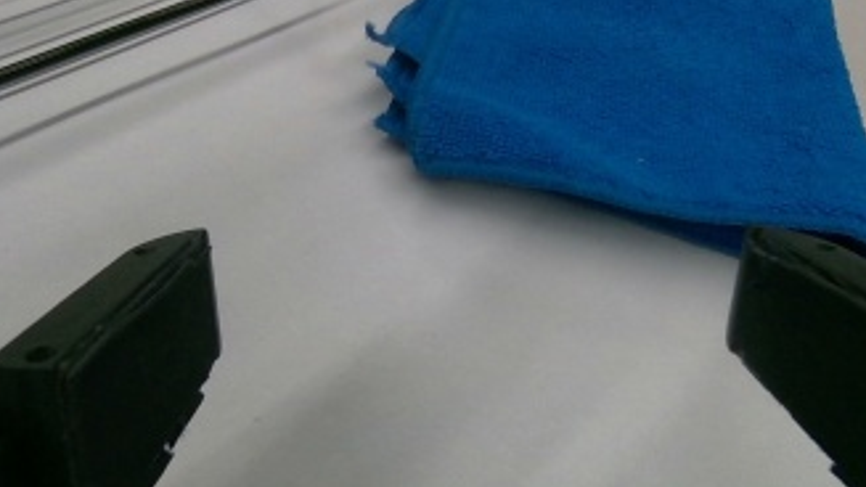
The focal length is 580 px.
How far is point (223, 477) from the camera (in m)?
0.126
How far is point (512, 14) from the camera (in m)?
0.205
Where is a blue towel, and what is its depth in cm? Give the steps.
Position in the image: (613, 72)
Edges: (401, 10), (861, 126)
Size in pixels = √((861 − 401)² + (126 − 10)²) = 474 px
Actual size ≈ 15.7 cm
Distance = focal length × actual size / size in pixels = 580 × 15.7 / 474 = 19.2 cm
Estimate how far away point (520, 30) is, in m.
0.201
